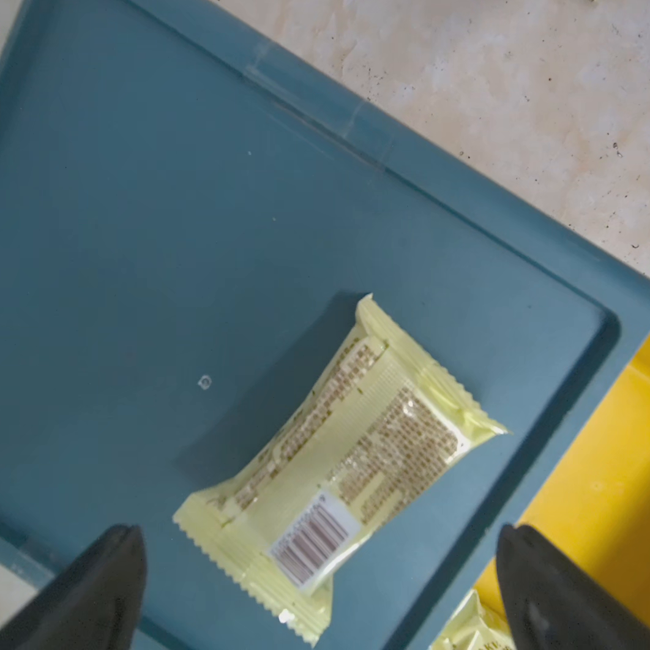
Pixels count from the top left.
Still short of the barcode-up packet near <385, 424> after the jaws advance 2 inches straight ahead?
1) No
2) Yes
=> 1) No
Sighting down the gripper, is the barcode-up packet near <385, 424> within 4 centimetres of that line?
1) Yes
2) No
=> 1) Yes
